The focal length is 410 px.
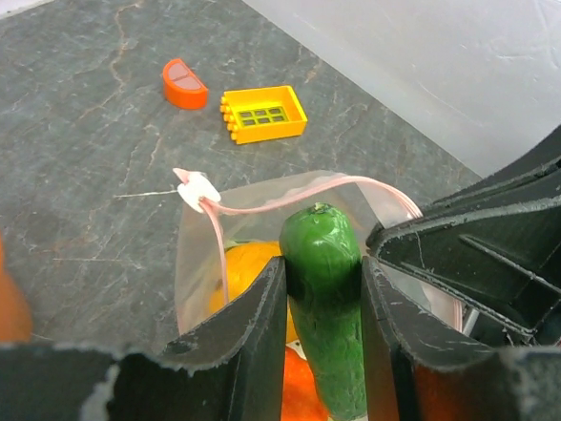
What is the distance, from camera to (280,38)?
68.4 cm

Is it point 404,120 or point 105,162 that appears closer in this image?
point 105,162

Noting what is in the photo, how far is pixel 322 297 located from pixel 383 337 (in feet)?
0.199

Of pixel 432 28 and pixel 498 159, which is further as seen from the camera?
pixel 498 159

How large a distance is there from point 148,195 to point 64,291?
0.435 ft

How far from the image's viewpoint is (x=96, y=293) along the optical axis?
432 millimetres

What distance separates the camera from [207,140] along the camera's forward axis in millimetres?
552

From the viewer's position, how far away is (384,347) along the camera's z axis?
75 mm

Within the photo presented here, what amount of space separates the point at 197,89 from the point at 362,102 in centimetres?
25.8

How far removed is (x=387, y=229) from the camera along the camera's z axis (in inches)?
6.37

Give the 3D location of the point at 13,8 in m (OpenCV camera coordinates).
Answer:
(-0.352, -0.269, 0.594)

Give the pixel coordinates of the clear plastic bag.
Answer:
(201,247)

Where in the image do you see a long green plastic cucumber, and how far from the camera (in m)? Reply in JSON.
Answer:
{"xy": [318, 235], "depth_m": 0.135}

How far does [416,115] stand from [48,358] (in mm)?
695

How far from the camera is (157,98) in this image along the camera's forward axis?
1.862 feet

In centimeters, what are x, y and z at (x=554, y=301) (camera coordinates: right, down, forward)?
(11.3, 3.8, 15.7)

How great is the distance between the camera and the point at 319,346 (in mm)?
152

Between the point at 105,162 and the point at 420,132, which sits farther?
the point at 420,132

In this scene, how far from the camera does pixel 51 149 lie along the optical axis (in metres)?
0.500
